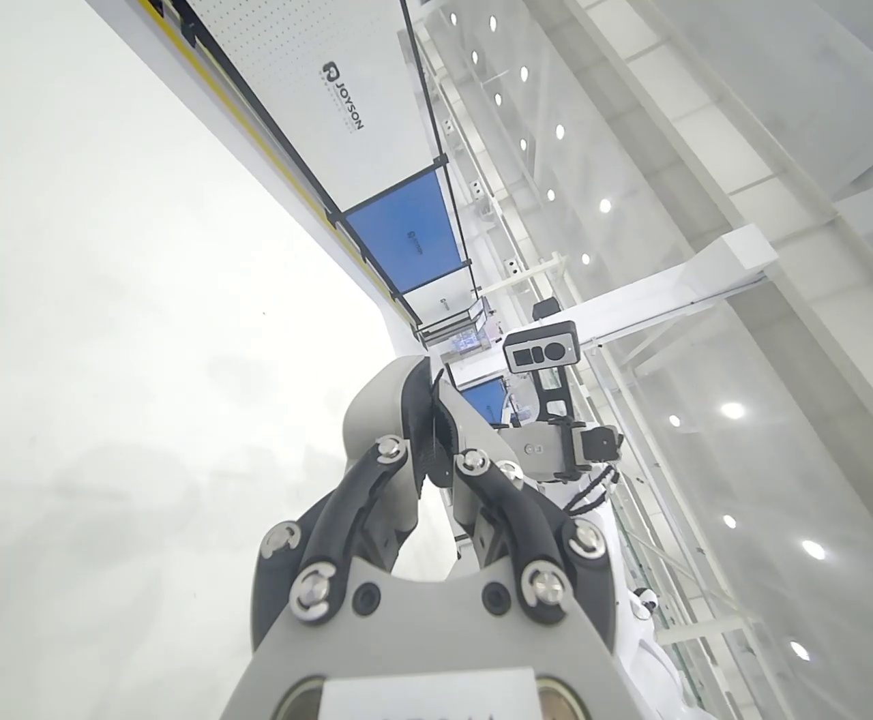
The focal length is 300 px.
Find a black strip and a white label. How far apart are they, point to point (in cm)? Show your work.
Black strip: at (417, 176), depth: about 188.0 cm
White label: at (483, 693), depth: about 4.5 cm
Difference across the image: about 122.7 cm
Depth difference = 188.0 - 4.5 = 183.5 cm
Total distance = sqrt(difference across the image^2 + depth difference^2) = sqrt(122.7^2 + 183.5^2) = 220.7 cm
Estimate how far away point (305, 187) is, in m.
1.833
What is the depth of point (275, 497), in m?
0.237
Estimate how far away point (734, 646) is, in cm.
326.7
